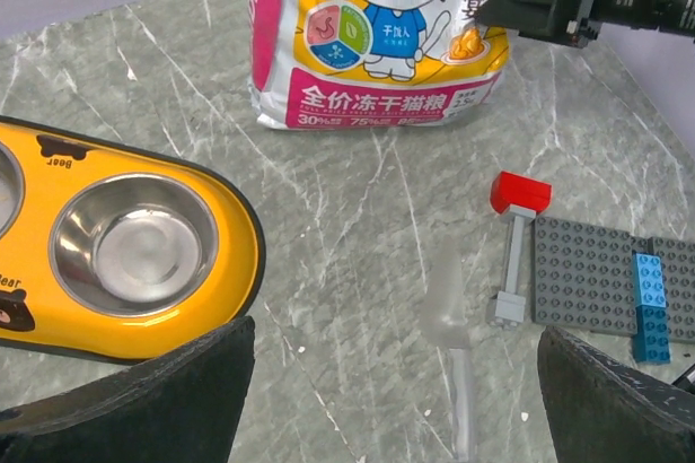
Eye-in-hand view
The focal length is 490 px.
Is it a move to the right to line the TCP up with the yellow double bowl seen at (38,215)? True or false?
false

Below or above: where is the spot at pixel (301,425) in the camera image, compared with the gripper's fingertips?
below

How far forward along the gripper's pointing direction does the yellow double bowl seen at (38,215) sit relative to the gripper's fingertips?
~22.7 cm

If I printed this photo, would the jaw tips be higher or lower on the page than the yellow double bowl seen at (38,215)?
lower

